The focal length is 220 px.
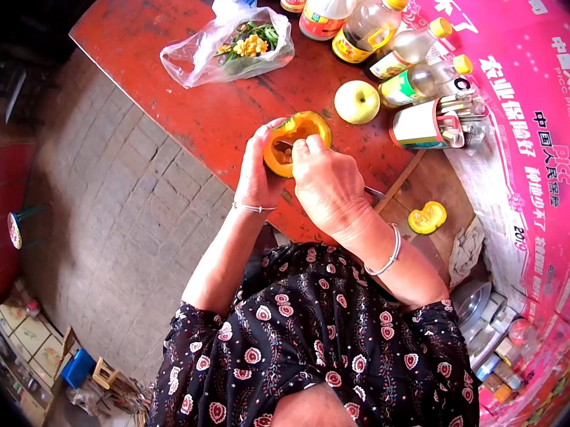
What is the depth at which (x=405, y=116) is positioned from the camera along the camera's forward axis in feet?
1.219

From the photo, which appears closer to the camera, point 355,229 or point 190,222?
point 355,229

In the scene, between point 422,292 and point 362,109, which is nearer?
point 422,292

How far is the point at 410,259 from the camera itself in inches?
9.17

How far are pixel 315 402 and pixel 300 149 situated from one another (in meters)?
0.250

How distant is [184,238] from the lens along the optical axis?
123.1 centimetres

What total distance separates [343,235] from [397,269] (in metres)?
0.085

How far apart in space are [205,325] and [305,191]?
21.3cm

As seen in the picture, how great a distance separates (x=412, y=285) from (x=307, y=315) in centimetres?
13.5

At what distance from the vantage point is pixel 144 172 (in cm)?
110.1

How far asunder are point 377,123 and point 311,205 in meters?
0.334

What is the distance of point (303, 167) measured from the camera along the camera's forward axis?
0.210 metres

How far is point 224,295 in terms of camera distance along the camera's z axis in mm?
294

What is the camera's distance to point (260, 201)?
27.7 centimetres

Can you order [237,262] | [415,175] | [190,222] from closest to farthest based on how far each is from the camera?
[237,262]
[415,175]
[190,222]

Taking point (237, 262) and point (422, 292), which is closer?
point (422, 292)

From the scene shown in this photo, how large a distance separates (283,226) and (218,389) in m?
0.342

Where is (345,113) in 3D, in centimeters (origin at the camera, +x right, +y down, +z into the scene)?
(11.5, -19.3, 38.4)

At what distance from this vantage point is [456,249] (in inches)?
21.16

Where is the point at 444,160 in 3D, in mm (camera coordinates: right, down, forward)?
(442, -149, 484)

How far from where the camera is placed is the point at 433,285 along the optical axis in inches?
9.09

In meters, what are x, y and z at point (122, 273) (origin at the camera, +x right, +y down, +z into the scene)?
(-1.139, 0.420, 1.187)

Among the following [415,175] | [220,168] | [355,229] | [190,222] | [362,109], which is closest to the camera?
[355,229]
